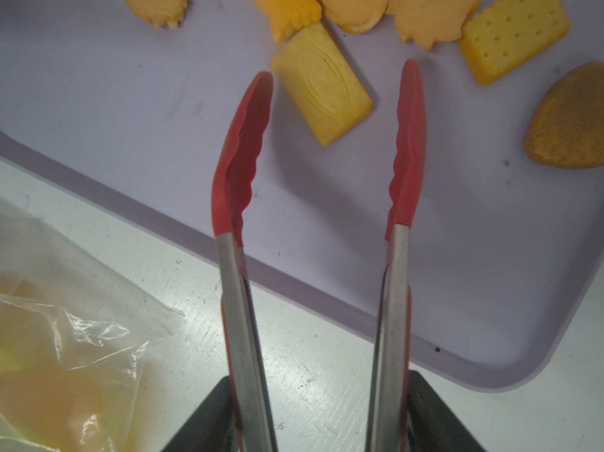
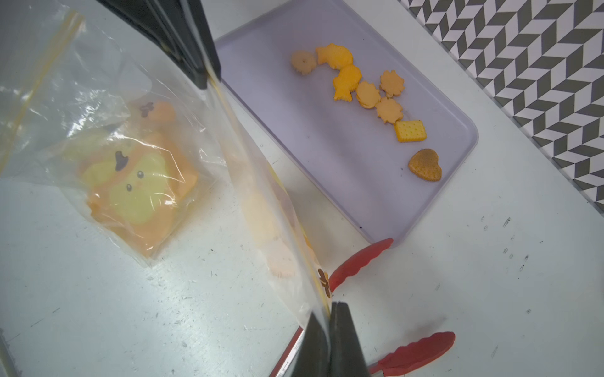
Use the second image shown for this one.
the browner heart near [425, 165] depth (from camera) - 32 centimetres
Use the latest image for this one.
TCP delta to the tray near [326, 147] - right: 2 centimetres, up: 1 centimetre, forward: 24 centimetres
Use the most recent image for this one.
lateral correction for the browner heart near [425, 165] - right: 16 centimetres
